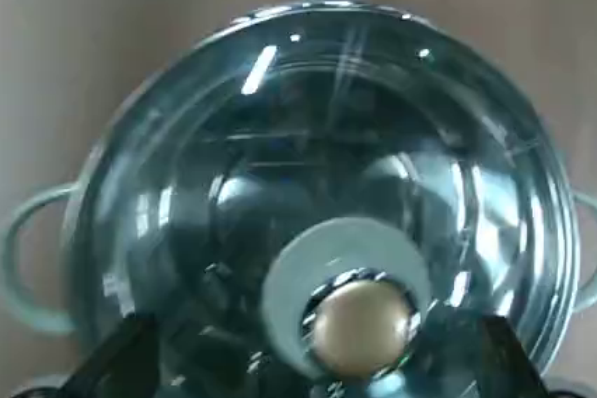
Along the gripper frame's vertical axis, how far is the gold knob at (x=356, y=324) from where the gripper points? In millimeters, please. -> Down by 19 millimetres.
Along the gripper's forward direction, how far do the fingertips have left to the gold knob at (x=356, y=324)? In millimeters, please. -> Around 38 millimetres.
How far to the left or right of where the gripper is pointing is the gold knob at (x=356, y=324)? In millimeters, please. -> Right by 10 millimetres.
